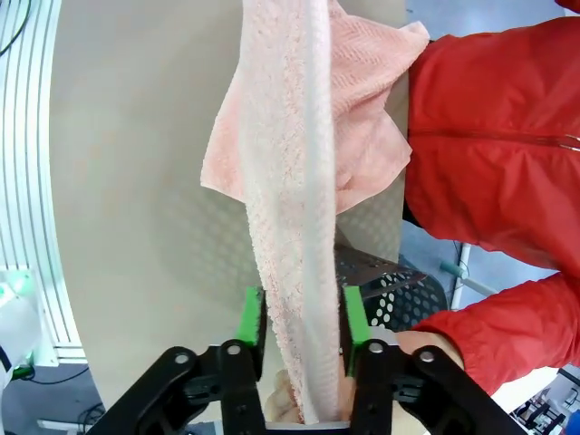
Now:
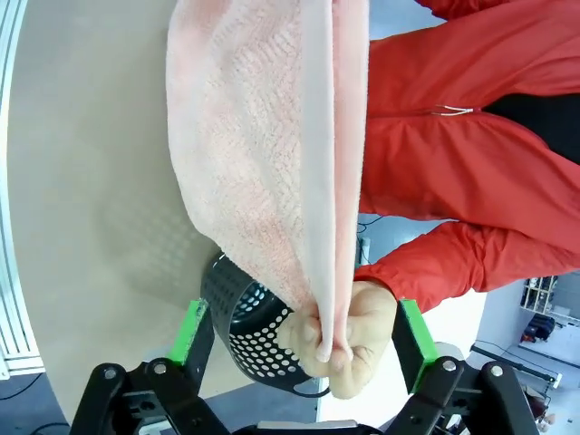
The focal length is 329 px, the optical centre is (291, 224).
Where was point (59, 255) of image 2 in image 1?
[107, 251]
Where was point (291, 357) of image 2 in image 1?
hidden
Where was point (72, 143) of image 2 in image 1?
[121, 127]
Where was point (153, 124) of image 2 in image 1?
[219, 104]
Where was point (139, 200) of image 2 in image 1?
[201, 194]
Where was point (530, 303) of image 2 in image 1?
out of view
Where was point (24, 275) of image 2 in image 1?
[69, 270]
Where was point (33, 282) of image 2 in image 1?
[77, 278]
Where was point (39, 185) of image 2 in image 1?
[84, 174]
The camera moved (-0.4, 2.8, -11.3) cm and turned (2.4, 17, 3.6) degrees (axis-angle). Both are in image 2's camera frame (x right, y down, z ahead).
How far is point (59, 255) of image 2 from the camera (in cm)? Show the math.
Match in image 1: (107, 251)
Lens distortion: too large to triangulate
Depth ≈ 45.7 cm
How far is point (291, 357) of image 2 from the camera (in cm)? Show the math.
Match in image 1: hidden, so can't triangulate
Depth ≈ 59.4 cm
